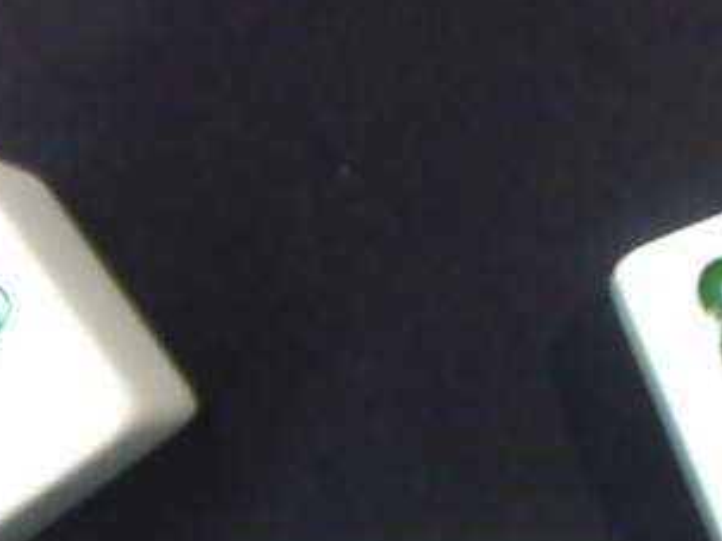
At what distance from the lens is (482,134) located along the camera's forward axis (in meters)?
0.119

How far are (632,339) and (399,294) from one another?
0.031 meters

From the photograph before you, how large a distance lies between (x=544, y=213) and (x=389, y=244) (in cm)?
1.7

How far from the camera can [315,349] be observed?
120 mm

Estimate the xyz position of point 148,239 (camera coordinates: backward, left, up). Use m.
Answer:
(-0.125, 0.023, 0.003)

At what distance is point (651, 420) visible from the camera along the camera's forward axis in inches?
4.42

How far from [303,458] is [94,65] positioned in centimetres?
5.0

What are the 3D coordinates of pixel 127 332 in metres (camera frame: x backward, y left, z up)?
(-0.109, 0.022, -0.006)

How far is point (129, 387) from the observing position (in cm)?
10.2

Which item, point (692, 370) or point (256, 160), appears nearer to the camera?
point (692, 370)

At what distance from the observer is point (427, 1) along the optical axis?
4.81 inches

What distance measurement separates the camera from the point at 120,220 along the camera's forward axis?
0.126 m

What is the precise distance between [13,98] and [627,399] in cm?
7.6

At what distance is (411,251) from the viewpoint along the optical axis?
0.119m

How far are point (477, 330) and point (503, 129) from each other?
22 millimetres

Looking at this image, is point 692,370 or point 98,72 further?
point 98,72

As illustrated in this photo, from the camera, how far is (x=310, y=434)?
119 mm

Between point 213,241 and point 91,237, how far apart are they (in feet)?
0.044

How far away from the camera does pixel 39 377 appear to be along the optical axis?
101mm

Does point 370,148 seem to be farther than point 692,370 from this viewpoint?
Yes

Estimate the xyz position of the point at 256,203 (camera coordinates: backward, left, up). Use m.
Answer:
(-0.123, 0.011, 0.007)
